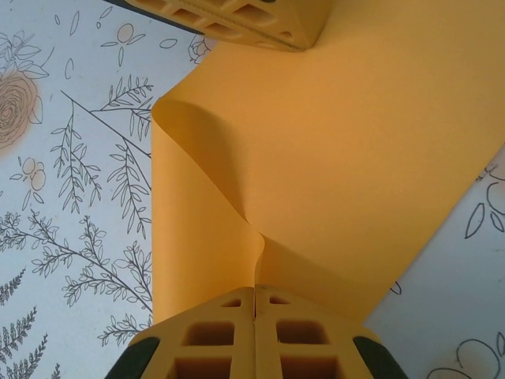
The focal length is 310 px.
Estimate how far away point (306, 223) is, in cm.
9.5
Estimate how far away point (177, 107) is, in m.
0.113
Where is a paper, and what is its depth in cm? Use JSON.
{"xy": [358, 136], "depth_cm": 9.3}
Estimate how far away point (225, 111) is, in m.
0.111
